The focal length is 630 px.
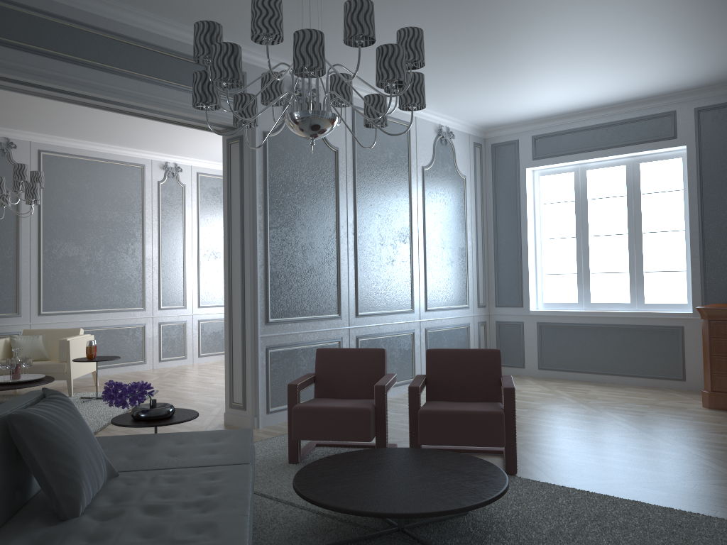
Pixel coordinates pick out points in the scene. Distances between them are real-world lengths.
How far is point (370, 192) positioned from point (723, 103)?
10.7ft

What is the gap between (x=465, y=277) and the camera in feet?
22.2

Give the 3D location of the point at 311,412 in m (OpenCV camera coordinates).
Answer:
(-0.29, 0.83, 3.45)

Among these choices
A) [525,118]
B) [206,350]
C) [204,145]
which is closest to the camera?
[525,118]

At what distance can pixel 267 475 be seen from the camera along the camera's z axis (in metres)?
3.37

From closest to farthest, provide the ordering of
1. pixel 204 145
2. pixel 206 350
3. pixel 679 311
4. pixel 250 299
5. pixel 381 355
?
1. pixel 381 355
2. pixel 250 299
3. pixel 679 311
4. pixel 204 145
5. pixel 206 350

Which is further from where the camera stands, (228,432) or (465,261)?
(465,261)

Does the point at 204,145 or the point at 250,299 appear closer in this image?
the point at 250,299

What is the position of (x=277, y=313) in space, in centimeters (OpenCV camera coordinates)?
(-64, 39, 474)

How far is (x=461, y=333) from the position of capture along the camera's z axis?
6.66 metres

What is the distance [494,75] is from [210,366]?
509cm

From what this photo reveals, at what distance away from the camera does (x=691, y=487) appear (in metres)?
3.10

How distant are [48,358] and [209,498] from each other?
521 centimetres

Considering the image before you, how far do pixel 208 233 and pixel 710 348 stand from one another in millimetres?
6190

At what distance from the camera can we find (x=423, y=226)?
621 centimetres

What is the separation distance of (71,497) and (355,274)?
3.73m

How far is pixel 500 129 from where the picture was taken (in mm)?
7031

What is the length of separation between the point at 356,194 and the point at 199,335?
13.2ft

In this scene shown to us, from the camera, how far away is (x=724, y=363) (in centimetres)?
489

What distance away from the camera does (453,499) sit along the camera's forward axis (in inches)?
90.5

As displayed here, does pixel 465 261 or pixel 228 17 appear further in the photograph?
pixel 465 261

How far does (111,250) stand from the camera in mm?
7580

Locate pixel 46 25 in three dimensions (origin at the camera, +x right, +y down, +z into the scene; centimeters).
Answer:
(-177, -132, 352)
